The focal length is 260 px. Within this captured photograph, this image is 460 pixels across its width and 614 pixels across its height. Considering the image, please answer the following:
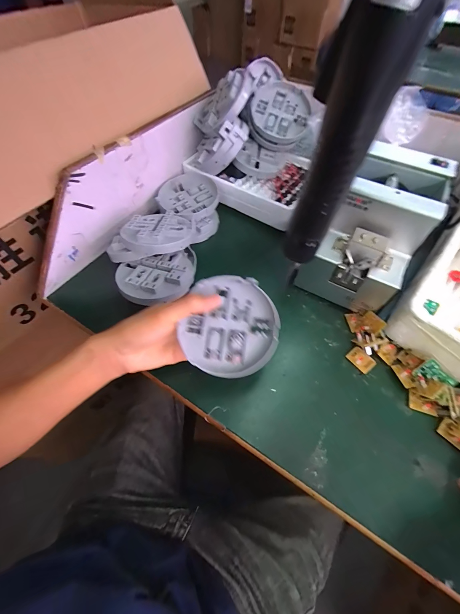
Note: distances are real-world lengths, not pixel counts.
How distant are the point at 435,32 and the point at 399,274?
150.6 cm

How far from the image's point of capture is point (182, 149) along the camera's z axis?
1.561ft

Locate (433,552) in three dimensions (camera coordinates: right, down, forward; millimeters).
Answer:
(192, 231, 247)

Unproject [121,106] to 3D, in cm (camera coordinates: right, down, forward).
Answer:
(-19.4, -35.7, 46.7)

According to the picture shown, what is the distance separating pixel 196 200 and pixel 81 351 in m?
0.316

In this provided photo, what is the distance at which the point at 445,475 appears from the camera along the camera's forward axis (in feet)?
0.893

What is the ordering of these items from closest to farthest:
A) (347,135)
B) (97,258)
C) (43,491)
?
1. (347,135)
2. (97,258)
3. (43,491)

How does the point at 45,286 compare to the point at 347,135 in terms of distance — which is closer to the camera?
the point at 347,135

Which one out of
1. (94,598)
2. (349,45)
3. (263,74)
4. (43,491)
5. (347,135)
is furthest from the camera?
(43,491)

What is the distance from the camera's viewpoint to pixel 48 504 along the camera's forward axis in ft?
2.650

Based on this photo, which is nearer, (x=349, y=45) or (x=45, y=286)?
(x=349, y=45)

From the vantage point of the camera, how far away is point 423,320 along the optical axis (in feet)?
0.949

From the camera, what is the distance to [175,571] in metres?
0.339

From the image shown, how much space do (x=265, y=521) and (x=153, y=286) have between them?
437 millimetres

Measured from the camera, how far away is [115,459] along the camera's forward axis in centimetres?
45.8

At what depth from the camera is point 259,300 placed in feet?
0.942

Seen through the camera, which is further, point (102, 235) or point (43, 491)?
point (43, 491)

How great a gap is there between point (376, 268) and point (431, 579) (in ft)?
1.005

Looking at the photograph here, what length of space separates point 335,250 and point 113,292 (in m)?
0.352

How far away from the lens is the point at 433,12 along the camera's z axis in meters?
0.119

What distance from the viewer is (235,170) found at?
46.6cm

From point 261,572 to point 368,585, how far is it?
566mm

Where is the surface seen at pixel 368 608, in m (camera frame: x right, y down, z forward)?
(0.355, 0.769, 0.670)
